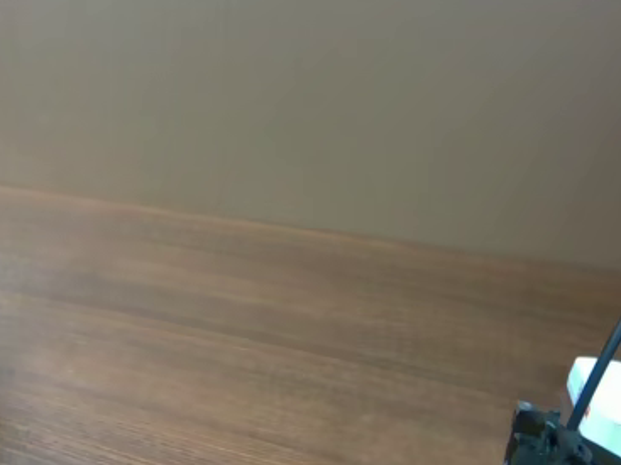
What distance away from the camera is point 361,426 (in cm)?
36.2

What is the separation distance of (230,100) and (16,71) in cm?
27.4

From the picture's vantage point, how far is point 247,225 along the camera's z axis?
630mm

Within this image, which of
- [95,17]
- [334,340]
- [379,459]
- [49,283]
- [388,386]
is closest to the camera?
[379,459]

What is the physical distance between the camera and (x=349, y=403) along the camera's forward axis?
38.1 cm

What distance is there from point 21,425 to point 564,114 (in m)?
0.533

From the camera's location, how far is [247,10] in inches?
21.91

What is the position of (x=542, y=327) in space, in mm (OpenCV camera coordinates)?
(196, 81, 495)

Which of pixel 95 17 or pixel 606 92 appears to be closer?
pixel 606 92

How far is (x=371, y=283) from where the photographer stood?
53.5cm

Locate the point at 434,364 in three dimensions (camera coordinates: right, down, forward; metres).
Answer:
(0.092, 0.100, 0.431)

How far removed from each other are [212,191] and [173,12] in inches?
7.98

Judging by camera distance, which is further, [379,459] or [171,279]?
[171,279]

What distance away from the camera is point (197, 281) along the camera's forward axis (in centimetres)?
50.8

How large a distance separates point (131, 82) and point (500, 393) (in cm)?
48.6

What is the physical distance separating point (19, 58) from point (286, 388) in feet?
1.682

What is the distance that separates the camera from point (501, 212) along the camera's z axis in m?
0.601

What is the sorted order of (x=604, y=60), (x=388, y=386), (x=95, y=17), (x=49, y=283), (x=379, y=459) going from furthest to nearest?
(x=95, y=17) > (x=604, y=60) > (x=49, y=283) > (x=388, y=386) > (x=379, y=459)

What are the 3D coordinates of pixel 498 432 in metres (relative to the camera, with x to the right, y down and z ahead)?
(0.121, 0.130, 0.372)

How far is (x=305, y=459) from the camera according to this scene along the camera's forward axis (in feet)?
1.086

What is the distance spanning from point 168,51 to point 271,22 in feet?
0.393

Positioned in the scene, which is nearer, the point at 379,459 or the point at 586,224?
the point at 379,459

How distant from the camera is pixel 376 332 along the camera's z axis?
461mm
